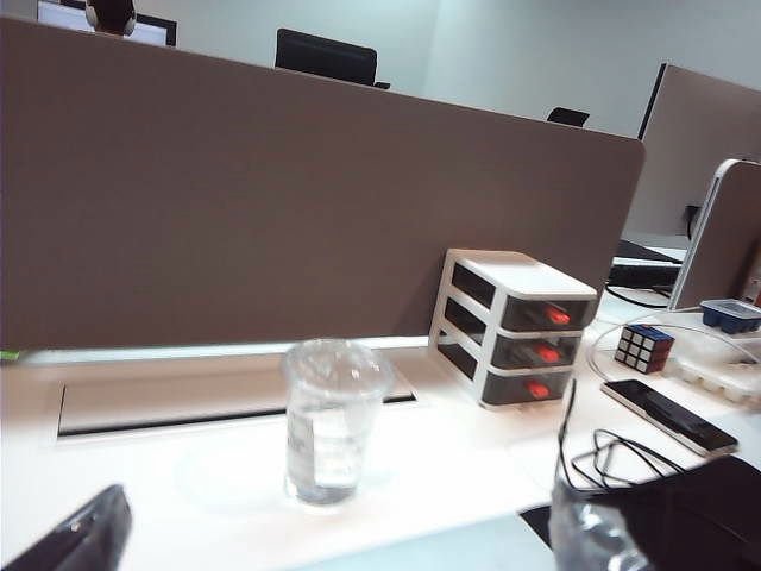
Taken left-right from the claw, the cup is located 0.04 m to the left.
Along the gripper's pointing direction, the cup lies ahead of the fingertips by 0.25 m.
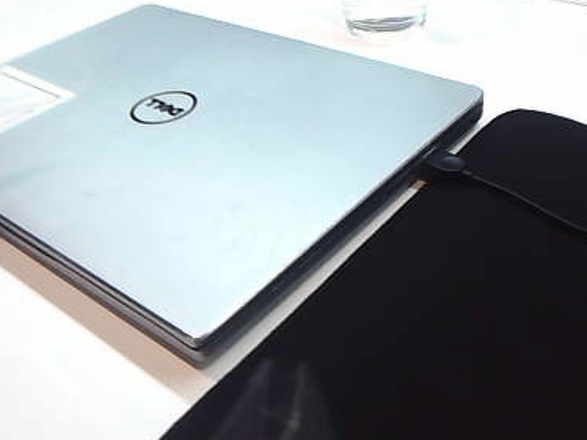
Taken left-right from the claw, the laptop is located 0.10 m to the left.
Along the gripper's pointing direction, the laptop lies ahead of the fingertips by 0.26 m.
